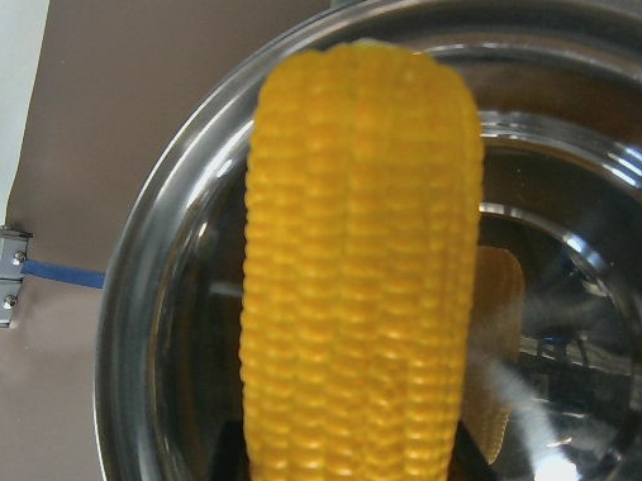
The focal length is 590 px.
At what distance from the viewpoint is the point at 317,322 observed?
123mm

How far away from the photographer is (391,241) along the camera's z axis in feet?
0.394

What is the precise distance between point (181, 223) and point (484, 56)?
12.1 cm

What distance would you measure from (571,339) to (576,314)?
1.0 cm

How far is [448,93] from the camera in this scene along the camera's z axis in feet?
0.405

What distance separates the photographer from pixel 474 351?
24.5 cm

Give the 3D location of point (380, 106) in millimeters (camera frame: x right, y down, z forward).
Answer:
(12, -27, 118)

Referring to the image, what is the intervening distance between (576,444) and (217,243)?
16.2 cm

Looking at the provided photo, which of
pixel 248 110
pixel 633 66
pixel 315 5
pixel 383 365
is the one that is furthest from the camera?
pixel 315 5

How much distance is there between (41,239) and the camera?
0.401m

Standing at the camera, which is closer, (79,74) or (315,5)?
(315,5)

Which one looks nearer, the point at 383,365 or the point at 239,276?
the point at 383,365

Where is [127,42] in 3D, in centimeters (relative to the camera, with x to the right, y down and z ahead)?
(-13.2, -13.5, 39.3)

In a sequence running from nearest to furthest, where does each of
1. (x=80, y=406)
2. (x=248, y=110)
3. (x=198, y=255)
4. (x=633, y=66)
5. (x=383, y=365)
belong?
(x=383, y=365) → (x=633, y=66) → (x=248, y=110) → (x=198, y=255) → (x=80, y=406)

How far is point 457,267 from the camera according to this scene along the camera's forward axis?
0.125 metres

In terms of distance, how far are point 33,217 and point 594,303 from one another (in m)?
0.357

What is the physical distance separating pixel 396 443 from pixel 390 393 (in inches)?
0.43

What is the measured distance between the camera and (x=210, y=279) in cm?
24.1

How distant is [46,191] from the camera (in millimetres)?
404

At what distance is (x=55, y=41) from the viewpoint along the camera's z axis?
0.419 metres

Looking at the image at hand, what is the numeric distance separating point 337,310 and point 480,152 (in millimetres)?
46

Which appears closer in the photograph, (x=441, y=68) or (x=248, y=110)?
(x=441, y=68)

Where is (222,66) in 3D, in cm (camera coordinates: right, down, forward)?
(-6.2, -10.9, 36.3)
